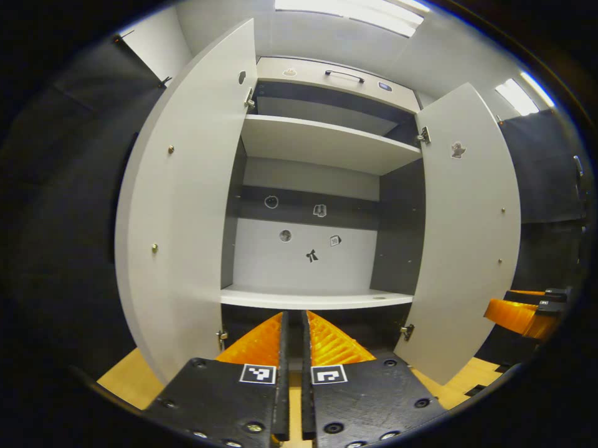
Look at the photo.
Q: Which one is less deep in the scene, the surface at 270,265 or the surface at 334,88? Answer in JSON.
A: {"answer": "surface at 334,88"}
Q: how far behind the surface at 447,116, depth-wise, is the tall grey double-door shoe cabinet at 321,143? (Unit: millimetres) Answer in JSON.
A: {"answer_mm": 175}
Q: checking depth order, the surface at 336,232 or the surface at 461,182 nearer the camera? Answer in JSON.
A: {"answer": "surface at 461,182"}
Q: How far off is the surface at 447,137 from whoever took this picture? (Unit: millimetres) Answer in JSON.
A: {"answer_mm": 304}
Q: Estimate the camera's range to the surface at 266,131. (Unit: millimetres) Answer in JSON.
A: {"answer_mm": 422}
